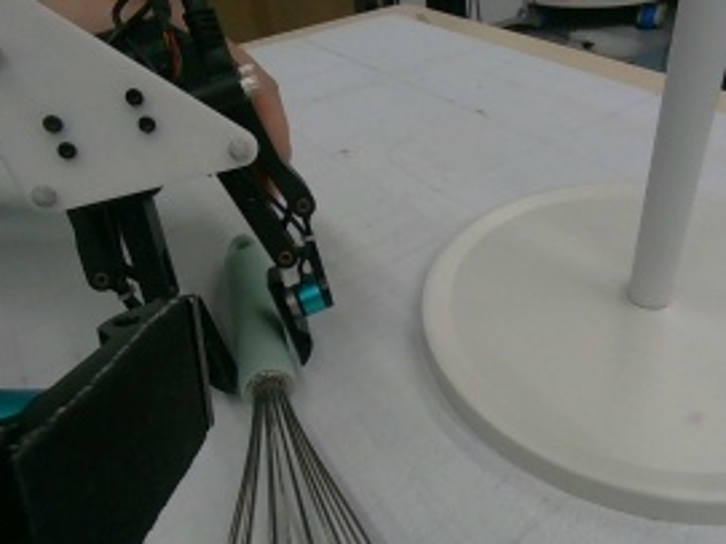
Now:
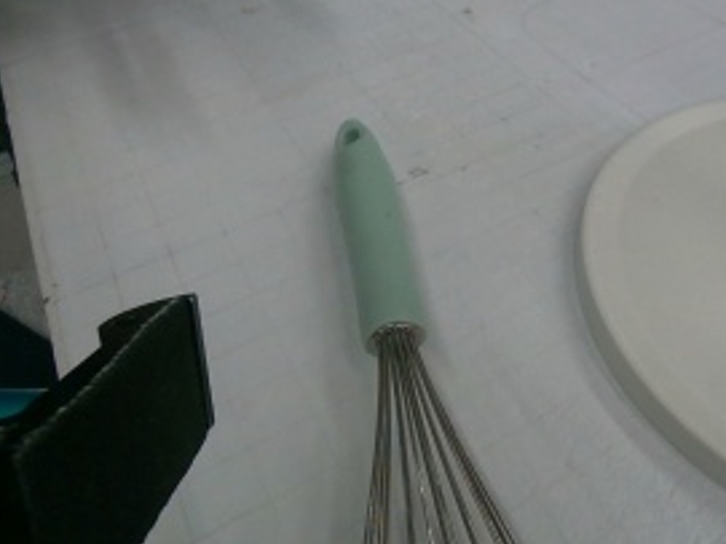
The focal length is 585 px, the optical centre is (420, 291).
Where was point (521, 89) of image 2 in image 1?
[384, 203]
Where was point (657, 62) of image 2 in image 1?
[494, 173]
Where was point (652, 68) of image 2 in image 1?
[490, 177]
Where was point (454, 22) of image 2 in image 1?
[332, 160]
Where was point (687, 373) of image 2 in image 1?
[502, 390]
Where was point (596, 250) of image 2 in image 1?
[433, 310]
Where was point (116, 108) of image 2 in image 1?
[39, 249]
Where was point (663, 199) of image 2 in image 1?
[489, 267]
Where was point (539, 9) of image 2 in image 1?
[402, 144]
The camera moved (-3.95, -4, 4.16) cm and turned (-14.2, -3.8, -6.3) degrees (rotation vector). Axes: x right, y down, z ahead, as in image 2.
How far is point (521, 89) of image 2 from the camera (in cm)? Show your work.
Match in image 1: (384, 203)
Lens distortion: small
Corrected for the turn = (384, 203) rotated by (14.2, 3.8, 6.3) degrees = (441, 45)
Shift in x = 441 - 521 = -80 px
Pixels from centre = 441 - 420 = 21 px
Depth = (focal length * move right - pixels from centre * move ahead) / shift = (585 * (-3.95) - 21 * 4.16) / (-80) = (-2310.75 - 87.36) / (-80) = -2398.11 / (-80) = 30.0 cm
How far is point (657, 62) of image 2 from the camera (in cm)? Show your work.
Match in image 1: (494, 173)
Lens distortion: small
Corrected for the turn = (494, 173) rotated by (14.2, 3.8, 6.3) degrees = (564, 21)
Shift in x = 564 - 657 = -93 px
Pixels from centre = 564 - 420 = 144 px
Depth = (focal length * move right - pixels from centre * move ahead) / shift = (585 * (-3.95) - 144 * 4.16) / (-93) = (-2310.75 - 599.04) / (-93) = -2909.79 / (-93) = 31.3 cm
